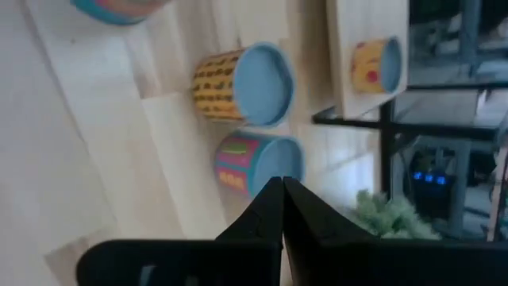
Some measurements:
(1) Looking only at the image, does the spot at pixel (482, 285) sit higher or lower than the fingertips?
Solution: Lower.
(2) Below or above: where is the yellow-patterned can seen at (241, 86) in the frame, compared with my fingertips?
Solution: Above.
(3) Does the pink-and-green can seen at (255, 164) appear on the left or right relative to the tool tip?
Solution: Left.
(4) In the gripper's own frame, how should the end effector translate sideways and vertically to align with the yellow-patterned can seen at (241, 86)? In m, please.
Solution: 0.022 m to the left and 0.030 m up.
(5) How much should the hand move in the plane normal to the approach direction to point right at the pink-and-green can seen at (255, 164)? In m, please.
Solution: 0.012 m to the left and 0.032 m down.
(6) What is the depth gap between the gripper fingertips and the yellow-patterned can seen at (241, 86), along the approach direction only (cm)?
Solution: Approx. 9.7 cm.
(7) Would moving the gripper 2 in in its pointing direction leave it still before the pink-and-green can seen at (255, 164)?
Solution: Yep.
